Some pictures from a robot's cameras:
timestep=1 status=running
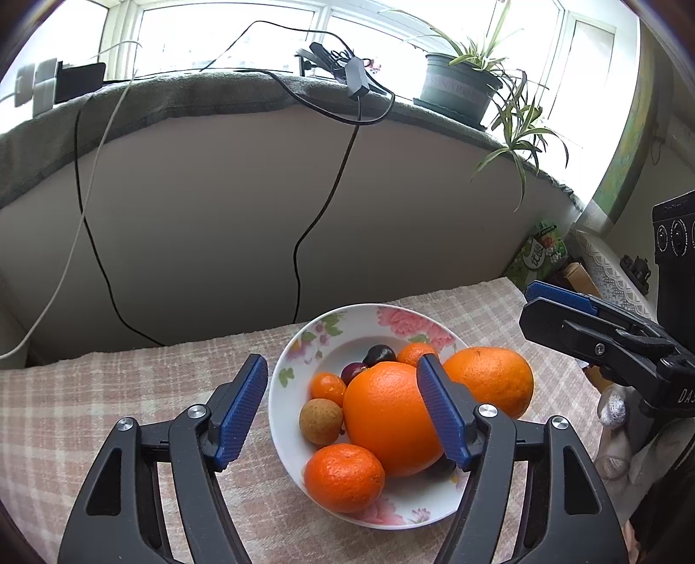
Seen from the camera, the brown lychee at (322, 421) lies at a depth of fourteen centimetres.
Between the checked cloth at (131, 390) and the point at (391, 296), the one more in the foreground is the checked cloth at (131, 390).
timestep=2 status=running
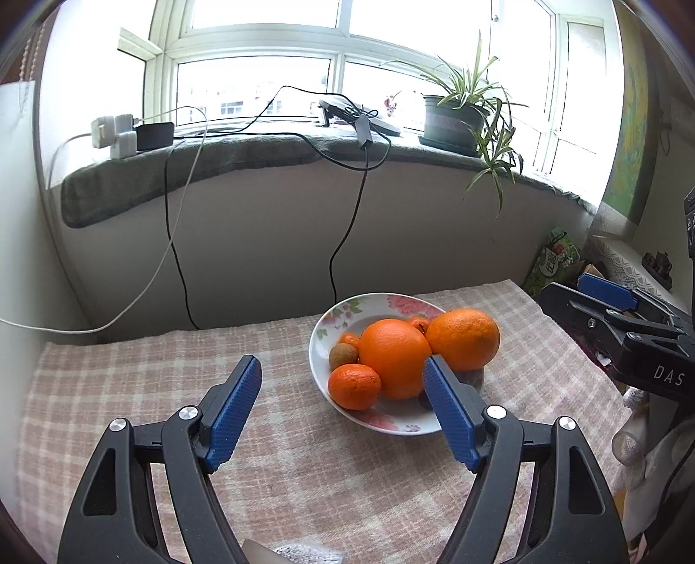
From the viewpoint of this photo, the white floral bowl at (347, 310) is thirty centimetres away.
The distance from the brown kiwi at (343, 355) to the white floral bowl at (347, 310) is eight centimetres.
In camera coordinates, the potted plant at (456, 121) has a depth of forty-two centimetres.
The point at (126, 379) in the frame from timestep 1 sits fifteen centimetres from the camera.
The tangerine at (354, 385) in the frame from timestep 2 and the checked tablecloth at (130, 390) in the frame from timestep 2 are twenty-four centimetres apart.
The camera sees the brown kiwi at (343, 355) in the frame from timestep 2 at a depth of twenty-three centimetres.
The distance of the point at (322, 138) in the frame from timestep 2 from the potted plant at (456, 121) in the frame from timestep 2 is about thirty centimetres.
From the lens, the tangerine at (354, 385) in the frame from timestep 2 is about eighteen centimetres away.
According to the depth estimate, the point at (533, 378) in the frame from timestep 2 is twenty-six centimetres from the camera.
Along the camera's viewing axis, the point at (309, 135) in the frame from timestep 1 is twenty-four centimetres out.
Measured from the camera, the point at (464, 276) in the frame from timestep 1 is sixty-two centimetres away.
